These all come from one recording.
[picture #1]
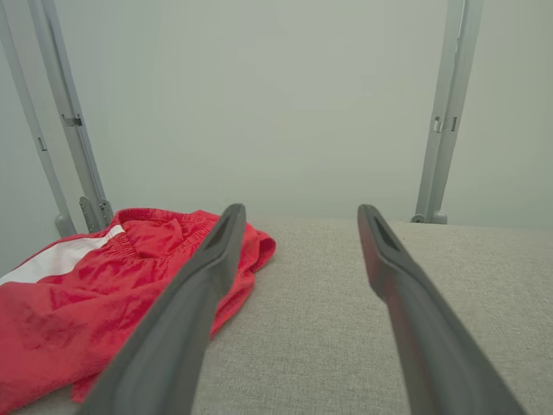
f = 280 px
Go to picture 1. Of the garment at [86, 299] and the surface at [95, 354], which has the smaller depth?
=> The surface at [95, 354]
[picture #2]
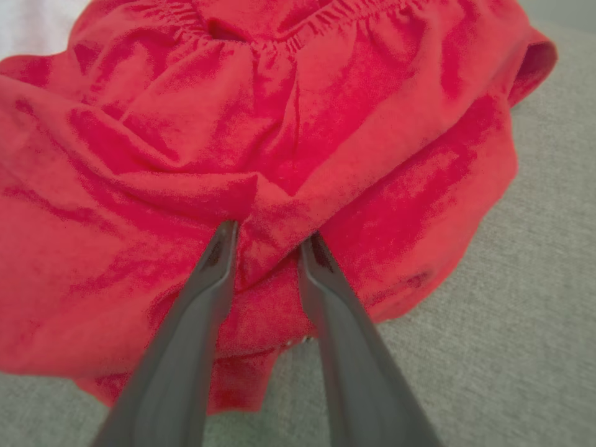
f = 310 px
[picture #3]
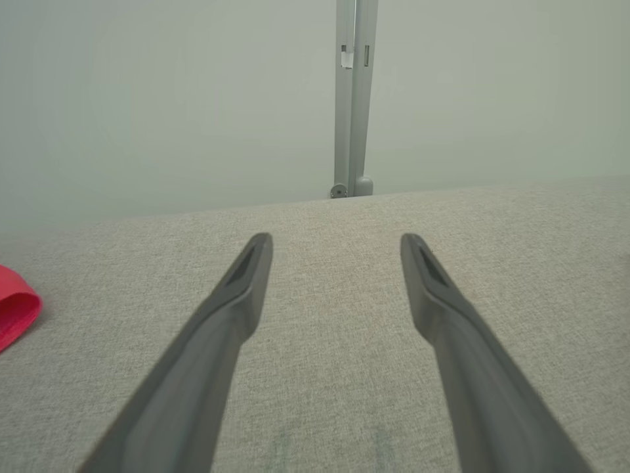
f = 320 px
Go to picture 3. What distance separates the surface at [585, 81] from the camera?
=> 25.6 in
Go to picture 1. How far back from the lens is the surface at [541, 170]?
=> 25.7 in
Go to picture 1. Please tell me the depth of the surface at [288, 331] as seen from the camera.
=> 11.0 in
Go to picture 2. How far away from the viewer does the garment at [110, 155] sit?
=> 4.2 in
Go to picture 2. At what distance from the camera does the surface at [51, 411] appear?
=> 3.9 in
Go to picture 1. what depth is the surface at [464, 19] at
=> 21.8 in
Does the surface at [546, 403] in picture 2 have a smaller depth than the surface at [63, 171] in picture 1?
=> Yes
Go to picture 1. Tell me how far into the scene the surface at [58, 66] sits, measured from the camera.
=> 29.3 in
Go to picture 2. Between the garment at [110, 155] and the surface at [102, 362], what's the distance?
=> 2.9 in
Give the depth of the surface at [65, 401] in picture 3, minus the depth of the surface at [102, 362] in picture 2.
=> 3.5 in
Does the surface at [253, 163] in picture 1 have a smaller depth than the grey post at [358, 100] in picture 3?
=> No
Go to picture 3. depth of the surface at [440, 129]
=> 26.2 in
